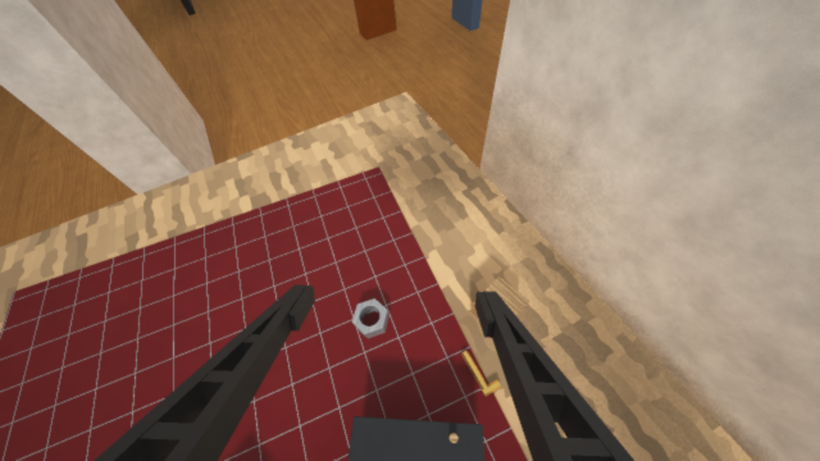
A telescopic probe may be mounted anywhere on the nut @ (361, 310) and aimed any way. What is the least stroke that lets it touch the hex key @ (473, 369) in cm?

6.3

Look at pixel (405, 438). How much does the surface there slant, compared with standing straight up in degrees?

90

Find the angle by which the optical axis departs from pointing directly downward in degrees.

33

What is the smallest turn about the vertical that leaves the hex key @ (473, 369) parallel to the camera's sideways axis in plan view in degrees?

63

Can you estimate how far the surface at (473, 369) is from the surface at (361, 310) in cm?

9.7

